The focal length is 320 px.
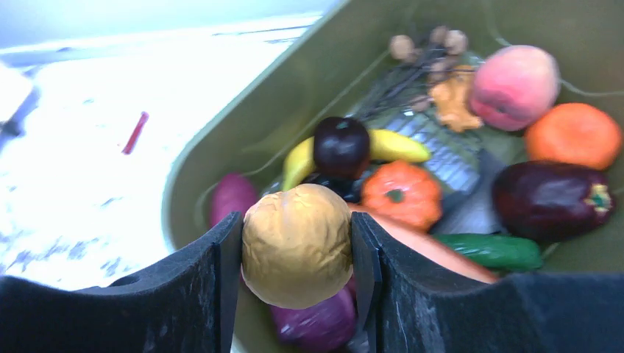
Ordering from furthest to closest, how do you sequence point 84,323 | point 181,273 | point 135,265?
1. point 135,265
2. point 181,273
3. point 84,323

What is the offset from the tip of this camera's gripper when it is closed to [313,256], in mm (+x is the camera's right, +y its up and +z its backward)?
(7, -11, 27)

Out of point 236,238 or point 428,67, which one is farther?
point 428,67

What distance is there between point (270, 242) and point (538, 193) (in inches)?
9.43

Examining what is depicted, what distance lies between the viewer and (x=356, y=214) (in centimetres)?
13.6

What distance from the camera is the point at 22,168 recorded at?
1.611 feet

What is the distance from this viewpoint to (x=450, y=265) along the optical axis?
0.258m

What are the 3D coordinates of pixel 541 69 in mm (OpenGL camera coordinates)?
(203, 98, -282)

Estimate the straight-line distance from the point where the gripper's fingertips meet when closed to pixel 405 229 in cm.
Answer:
15.3

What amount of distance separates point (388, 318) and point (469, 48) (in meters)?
0.383

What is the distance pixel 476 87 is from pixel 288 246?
0.279 meters

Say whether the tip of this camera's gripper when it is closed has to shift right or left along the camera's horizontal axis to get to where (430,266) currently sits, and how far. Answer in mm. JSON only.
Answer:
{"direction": "right", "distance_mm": 37}

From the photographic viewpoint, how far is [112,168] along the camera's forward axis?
1.515 ft

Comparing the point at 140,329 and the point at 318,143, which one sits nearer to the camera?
the point at 140,329

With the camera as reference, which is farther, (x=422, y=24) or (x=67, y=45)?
(x=67, y=45)

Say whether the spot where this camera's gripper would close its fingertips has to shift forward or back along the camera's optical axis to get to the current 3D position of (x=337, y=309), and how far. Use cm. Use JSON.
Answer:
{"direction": "forward", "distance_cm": 9.4}

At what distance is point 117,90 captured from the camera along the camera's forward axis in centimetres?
49.5

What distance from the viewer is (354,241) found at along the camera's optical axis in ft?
0.393

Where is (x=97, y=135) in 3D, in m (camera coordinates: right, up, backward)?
(-0.330, 0.066, -0.481)

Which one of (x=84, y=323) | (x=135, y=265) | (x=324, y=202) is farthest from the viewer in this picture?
(x=135, y=265)

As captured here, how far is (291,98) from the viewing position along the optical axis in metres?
0.300

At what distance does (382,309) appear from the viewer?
0.253ft

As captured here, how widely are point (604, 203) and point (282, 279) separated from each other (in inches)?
10.28

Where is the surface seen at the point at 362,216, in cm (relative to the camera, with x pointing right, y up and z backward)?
(2.0, -1.6, -13.2)

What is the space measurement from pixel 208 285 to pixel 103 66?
573 mm

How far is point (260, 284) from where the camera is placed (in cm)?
12.6

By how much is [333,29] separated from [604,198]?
0.824 ft
